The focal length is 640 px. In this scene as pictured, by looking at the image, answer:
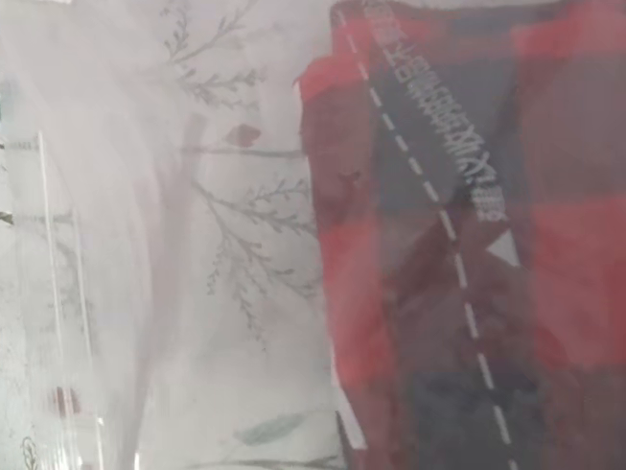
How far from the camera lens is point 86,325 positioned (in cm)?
21.8

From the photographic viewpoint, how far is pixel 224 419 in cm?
21.2

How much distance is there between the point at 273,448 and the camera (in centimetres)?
21.1

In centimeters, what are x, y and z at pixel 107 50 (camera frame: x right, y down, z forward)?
(-8.2, -6.9, 25.0)

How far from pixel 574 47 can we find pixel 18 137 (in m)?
0.193

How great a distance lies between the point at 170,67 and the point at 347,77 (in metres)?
0.065

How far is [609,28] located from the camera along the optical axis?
247 millimetres

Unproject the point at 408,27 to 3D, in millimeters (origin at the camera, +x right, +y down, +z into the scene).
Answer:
(29, -67, 252)

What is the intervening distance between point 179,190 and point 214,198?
1.3cm

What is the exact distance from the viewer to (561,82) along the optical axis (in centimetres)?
23.8

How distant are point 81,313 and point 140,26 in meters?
0.110

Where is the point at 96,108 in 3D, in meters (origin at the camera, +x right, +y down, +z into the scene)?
(-0.084, -0.047, 0.243)

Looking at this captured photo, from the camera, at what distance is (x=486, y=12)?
25.4cm

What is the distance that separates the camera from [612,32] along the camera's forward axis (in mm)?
246

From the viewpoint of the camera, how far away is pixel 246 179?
0.237 meters

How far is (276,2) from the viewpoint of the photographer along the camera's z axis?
25.9 cm
